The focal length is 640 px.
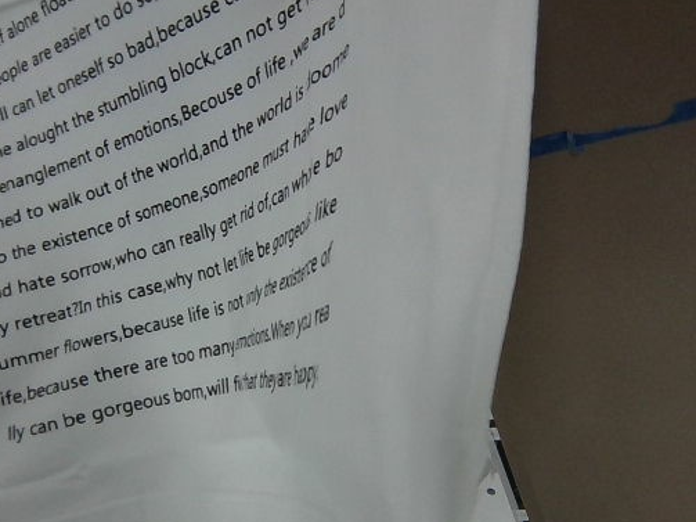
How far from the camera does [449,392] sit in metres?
0.194

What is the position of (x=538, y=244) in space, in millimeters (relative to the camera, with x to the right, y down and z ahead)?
(110, -10, 365)

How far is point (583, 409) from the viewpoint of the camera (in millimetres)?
406

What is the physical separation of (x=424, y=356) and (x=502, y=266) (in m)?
0.038

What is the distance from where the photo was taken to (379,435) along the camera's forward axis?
202mm

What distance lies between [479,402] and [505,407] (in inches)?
9.81

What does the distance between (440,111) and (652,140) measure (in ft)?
0.489

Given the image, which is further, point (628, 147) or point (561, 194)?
point (561, 194)

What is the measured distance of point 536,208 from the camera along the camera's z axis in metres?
0.355

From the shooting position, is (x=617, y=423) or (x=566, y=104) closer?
(x=566, y=104)

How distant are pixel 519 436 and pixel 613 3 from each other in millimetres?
277

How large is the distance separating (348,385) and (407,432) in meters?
0.037

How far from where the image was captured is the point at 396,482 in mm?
190

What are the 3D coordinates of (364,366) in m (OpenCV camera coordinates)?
(0.006, 0.036, 0.217)

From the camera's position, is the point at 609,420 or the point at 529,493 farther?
the point at 529,493

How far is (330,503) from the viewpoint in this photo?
0.236 meters

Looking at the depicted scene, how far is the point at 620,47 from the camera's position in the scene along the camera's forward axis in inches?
11.99

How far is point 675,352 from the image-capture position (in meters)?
0.367

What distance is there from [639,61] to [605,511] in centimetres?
30.5

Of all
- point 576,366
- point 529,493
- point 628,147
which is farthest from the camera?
point 529,493

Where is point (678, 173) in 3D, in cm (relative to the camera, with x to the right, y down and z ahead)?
(16.9, -4.4, 32.2)

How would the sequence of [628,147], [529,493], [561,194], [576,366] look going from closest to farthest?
1. [628,147]
2. [561,194]
3. [576,366]
4. [529,493]

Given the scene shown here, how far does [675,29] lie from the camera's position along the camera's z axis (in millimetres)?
294
